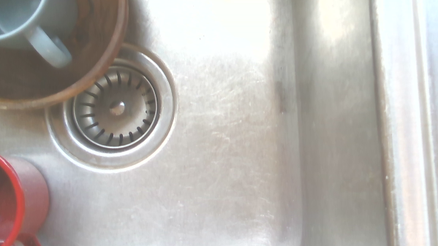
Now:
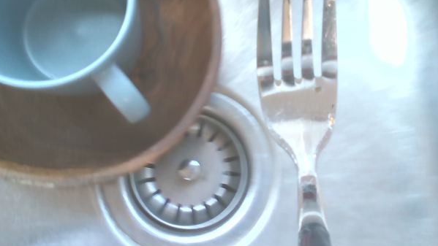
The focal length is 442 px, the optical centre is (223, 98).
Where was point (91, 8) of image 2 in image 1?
out of view
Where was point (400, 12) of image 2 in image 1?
out of view
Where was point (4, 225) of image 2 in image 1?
out of view
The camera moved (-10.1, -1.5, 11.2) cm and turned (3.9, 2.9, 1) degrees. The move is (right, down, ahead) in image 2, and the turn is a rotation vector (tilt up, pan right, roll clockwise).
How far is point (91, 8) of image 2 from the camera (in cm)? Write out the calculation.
In image 1: out of view, so can't triangulate
Estimated depth ≈ 26.7 cm
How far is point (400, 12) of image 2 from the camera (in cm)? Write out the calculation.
In image 1: out of view, so can't triangulate
Estimated depth ≈ 30.0 cm
